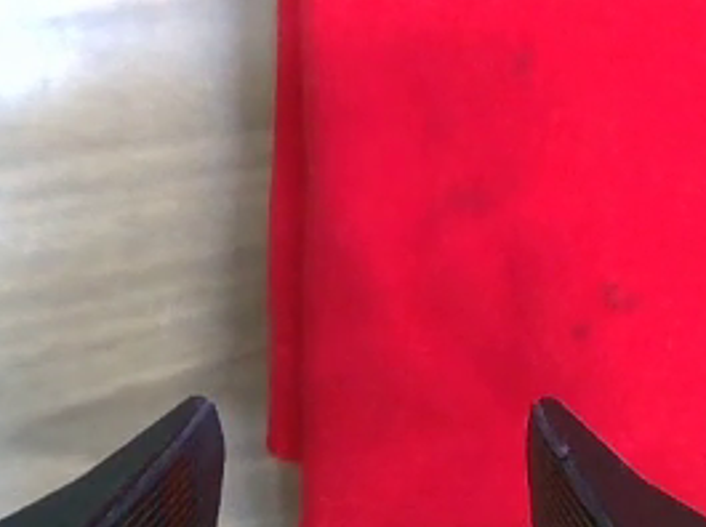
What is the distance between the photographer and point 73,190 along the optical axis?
0.202m

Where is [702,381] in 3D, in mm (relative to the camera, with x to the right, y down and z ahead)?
(79, 27, 231)

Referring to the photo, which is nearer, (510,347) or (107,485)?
(107,485)

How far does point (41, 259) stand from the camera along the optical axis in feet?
0.664

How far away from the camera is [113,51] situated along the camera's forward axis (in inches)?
7.89

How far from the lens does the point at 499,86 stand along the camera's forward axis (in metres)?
0.211

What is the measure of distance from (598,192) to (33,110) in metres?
0.114

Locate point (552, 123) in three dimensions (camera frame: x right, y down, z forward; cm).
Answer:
(4.1, -2.9, 21.5)

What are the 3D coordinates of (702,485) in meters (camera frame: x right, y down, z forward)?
(0.080, 0.051, 0.234)

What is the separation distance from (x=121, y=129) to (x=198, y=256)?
1.13 inches

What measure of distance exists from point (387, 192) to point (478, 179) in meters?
0.019

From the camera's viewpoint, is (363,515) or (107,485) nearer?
(107,485)

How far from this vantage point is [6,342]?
0.203 m

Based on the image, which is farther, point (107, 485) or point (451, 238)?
point (451, 238)

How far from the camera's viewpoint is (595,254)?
220mm

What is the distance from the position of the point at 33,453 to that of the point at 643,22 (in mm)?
152

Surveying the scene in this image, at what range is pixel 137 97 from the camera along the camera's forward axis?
203mm

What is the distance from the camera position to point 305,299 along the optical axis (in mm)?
208

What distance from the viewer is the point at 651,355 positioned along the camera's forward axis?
0.744 ft

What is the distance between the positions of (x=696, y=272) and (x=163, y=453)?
14.6 cm

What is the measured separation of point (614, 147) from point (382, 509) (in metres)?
0.090
